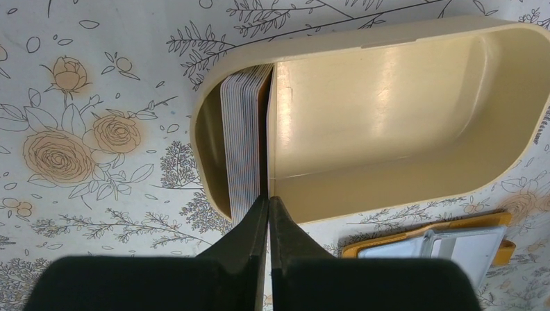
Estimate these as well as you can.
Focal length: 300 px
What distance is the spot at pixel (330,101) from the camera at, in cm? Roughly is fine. 18
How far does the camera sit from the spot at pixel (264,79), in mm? 129
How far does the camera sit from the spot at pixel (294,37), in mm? 166
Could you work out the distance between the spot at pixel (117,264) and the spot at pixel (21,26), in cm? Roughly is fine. 17
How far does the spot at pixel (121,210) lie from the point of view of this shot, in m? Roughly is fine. 0.21
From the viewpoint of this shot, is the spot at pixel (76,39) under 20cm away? yes
